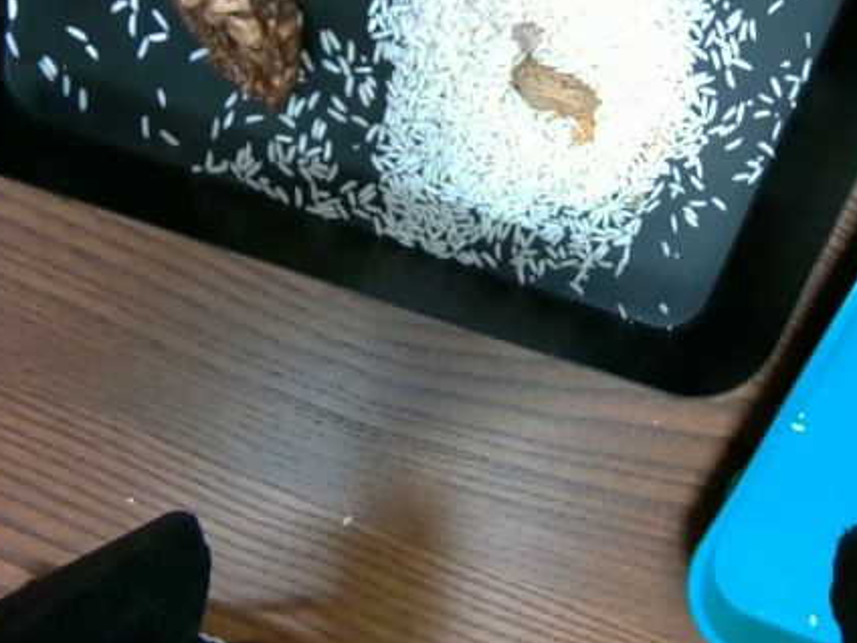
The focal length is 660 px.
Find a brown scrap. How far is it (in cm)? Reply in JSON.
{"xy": [550, 89], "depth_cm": 20.6}
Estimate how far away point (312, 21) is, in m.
0.204
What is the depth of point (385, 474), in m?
0.260
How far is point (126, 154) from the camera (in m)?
0.213
